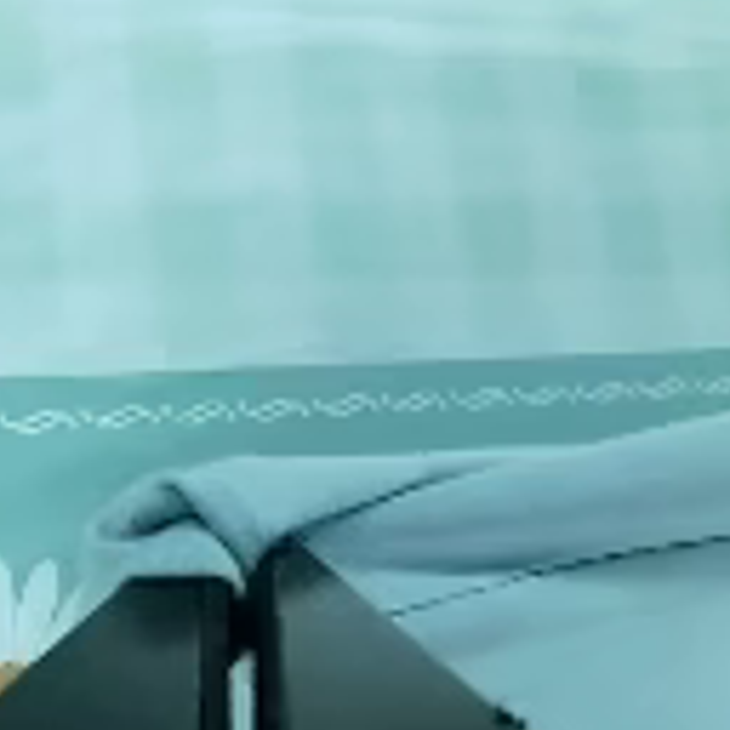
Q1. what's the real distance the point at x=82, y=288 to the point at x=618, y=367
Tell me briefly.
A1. Around 262 mm, point to point.

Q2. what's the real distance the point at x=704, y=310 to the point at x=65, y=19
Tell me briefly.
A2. Around 341 mm, point to point.

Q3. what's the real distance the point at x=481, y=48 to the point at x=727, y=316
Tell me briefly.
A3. Around 182 mm, point to point.

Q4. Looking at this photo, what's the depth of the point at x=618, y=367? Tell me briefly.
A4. It's about 668 mm away.

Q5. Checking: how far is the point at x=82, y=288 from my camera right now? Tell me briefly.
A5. It's roughly 567 mm from the lens.

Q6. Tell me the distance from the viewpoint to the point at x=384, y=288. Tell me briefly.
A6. I'd estimate 626 mm.

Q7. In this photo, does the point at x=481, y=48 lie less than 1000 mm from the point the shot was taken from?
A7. Yes.

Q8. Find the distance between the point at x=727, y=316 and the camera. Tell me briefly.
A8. The camera is 704 mm from the point at x=727, y=316.

